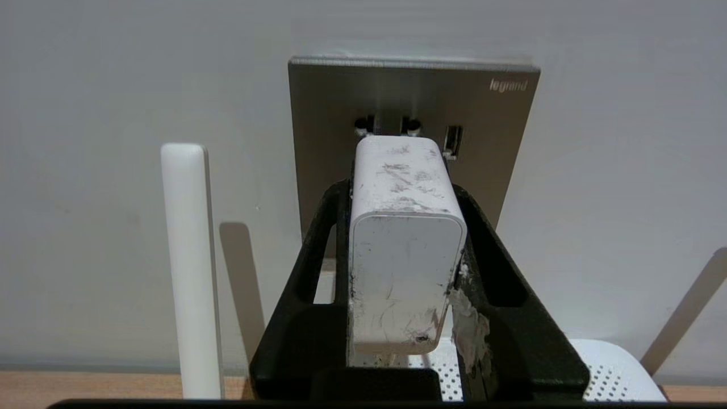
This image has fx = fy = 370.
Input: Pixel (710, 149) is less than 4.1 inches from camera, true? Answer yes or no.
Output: no
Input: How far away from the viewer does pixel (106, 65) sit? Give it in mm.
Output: approx. 131 millimetres
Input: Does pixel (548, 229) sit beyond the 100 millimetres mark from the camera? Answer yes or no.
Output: yes
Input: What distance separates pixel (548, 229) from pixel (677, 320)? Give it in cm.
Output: approx. 11.2 centimetres
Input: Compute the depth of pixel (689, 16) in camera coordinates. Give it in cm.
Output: approx. 12.2 centimetres
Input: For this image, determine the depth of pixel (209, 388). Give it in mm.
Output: approx. 134 millimetres
